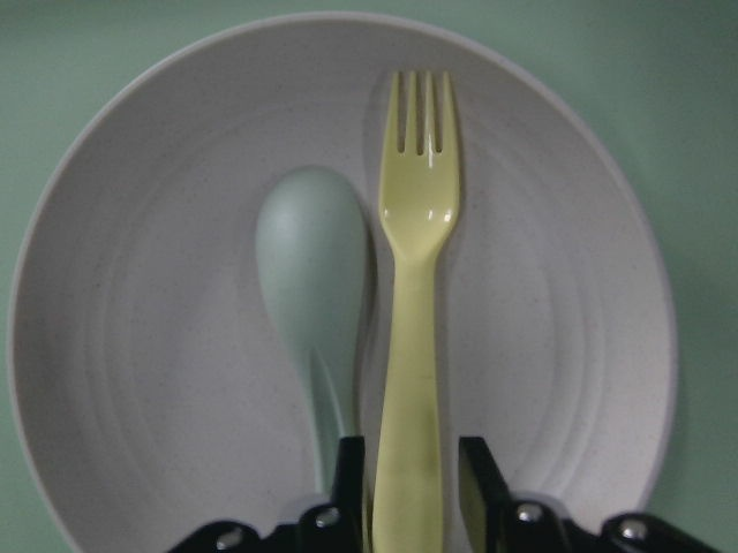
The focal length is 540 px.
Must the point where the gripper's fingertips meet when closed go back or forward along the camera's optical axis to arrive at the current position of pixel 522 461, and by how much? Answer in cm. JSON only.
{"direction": "back", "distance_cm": 2.1}

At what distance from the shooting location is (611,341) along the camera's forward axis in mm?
161

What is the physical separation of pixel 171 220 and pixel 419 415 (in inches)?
4.09

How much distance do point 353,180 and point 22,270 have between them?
0.352 ft

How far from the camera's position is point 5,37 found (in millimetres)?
198

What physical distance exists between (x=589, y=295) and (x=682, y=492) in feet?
0.232

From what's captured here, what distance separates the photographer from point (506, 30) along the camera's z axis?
177 mm

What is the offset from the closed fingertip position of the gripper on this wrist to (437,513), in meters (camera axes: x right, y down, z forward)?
(0.009, 0.016, 0.007)

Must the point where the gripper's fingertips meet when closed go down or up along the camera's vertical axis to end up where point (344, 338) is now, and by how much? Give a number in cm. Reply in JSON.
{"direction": "up", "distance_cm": 3.9}

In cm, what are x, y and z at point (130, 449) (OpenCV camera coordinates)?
(-8.2, 5.9, 18.4)

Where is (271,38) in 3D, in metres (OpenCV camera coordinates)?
(-0.029, -0.071, 0.157)

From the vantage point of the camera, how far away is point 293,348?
6.75 inches

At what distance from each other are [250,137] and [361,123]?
0.037 m

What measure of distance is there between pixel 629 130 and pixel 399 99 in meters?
0.075

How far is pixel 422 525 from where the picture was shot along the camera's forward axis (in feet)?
0.543

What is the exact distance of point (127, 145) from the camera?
0.168 meters

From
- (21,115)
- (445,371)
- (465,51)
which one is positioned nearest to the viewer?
(465,51)

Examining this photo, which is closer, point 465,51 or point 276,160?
point 465,51

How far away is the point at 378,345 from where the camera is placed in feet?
0.586

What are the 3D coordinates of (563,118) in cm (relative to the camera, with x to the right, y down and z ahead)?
(5.4, -4.5, 15.1)

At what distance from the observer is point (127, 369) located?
0.603 feet

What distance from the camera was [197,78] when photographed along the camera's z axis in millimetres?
163

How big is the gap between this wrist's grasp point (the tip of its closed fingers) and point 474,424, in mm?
29

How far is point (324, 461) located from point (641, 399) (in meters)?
0.100

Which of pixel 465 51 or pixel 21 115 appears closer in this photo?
pixel 465 51

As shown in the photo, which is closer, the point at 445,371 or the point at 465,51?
the point at 465,51

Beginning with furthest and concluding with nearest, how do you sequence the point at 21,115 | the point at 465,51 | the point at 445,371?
the point at 21,115
the point at 445,371
the point at 465,51
